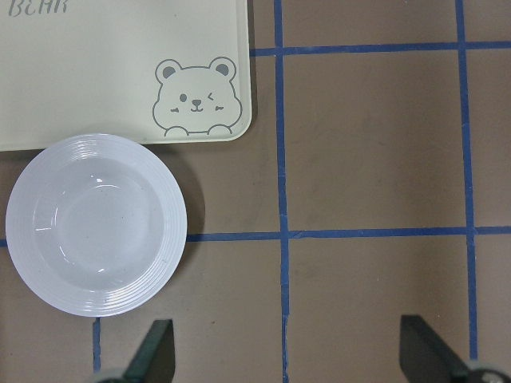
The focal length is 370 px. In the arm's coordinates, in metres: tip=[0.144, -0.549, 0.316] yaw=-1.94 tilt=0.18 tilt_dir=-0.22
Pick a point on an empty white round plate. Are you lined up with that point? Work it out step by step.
Empty white round plate: at (28, 232)
Going straight down, the gripper lands at: (274, 256)
Gap right in the image ≈ -0.304 m
Gap up in the image ≈ 0.038 m
Image right, in the arm's axes = (cos(yaw), sin(yaw)) = (cos(-1.94), sin(-1.94)) = (-0.361, -0.933)
Image up, in the arm's axes = (-sin(yaw), cos(yaw)) = (0.933, -0.361)
Move = gap right * image right + gap up * image up = -0.304 * (-0.361, -0.933) + 0.038 * (0.933, -0.361) = (0.145, 0.270) m
Target = tip + move = (0.144, -0.549) + (0.145, 0.270) = (0.289, -0.279) m
Distance to move = sqrt(0.145^2 + 0.270^2) = 0.306 m
Lined up (within 0.02 m)? 0.306 >= 0.02, so no
